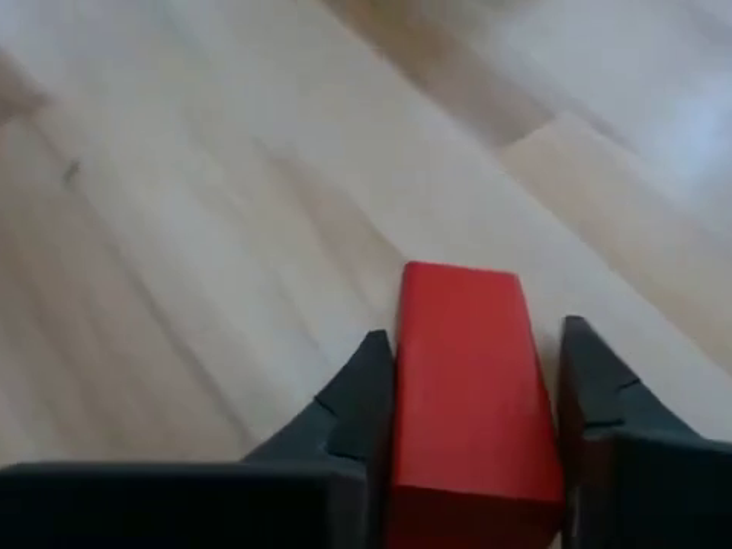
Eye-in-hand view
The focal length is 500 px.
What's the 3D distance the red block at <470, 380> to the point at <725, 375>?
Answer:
63 mm
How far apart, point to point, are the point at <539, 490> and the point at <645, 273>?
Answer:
66 mm
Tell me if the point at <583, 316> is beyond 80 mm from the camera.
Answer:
yes
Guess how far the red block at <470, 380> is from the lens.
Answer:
90 mm
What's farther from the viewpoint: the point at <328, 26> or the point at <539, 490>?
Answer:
the point at <328, 26>
